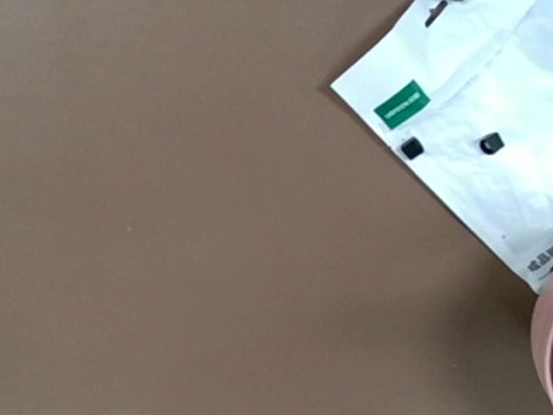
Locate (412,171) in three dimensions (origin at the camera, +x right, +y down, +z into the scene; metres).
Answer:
(0.114, -0.030, 0.582)

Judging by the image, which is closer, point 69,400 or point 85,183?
point 85,183

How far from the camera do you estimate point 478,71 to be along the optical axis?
1.843 feet

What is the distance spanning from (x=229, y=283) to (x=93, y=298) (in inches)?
4.82

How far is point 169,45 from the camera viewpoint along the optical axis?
54.2 centimetres

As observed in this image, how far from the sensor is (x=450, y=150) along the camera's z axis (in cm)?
57.5

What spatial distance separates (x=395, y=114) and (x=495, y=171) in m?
0.101

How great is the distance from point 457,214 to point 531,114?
100 mm

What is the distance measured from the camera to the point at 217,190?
1.873ft

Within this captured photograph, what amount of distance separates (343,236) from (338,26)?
0.176 metres

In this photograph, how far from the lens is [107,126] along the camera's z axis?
55.1cm

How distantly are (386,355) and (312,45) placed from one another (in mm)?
285

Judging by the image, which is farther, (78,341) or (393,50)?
(78,341)

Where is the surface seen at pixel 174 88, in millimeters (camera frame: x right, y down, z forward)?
(-84, -98, 550)

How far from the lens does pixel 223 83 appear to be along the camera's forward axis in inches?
21.74

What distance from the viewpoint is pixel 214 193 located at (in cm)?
57.1

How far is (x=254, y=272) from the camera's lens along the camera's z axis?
0.590 meters

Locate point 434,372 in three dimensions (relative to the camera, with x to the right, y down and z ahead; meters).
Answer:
(0.146, 0.154, 0.627)

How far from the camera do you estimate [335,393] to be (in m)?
0.622

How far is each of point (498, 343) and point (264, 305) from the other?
21.9 centimetres

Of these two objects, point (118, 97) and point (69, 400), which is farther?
point (69, 400)
